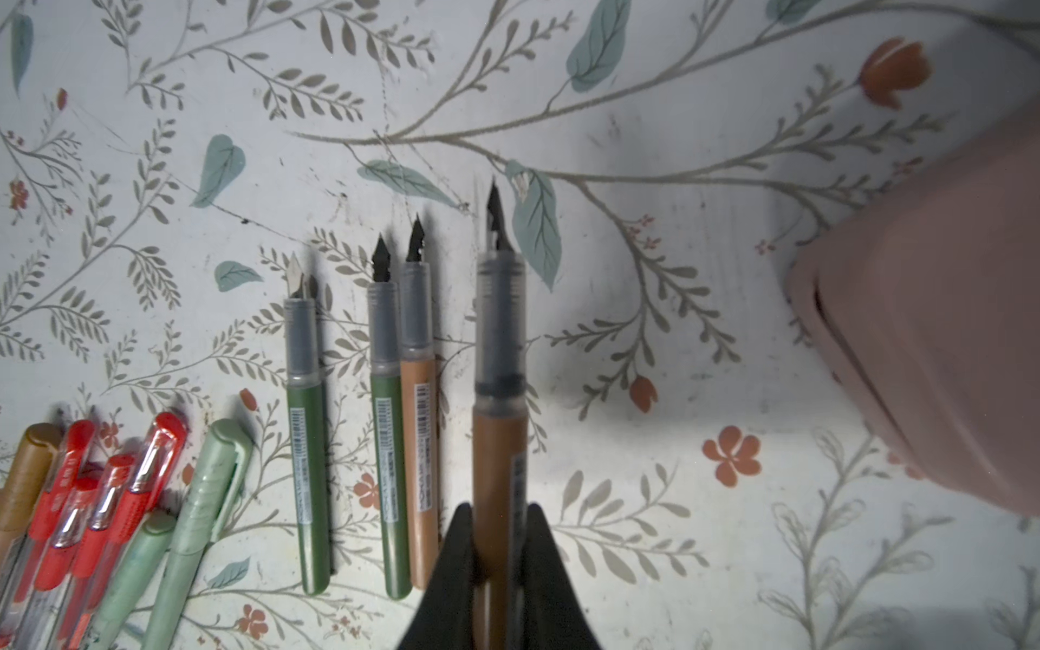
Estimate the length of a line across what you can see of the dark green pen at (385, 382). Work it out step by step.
Physical size ~ 12.2 cm
Endpoints: (379, 238), (396, 599)
Size in the image = sqrt((396 - 379)**2 + (599 - 238)**2) = 361 px
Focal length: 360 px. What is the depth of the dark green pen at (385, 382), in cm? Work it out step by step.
Depth = focal length * physical size / size in the image = 360 * 12.2 / 361 = 12.2 cm
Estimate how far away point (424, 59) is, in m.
0.121
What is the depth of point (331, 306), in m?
0.139
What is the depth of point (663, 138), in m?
0.107
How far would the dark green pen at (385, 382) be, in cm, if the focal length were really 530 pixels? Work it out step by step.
Depth = focal length * physical size / size in the image = 530 * 12.2 / 361 = 17.9 cm
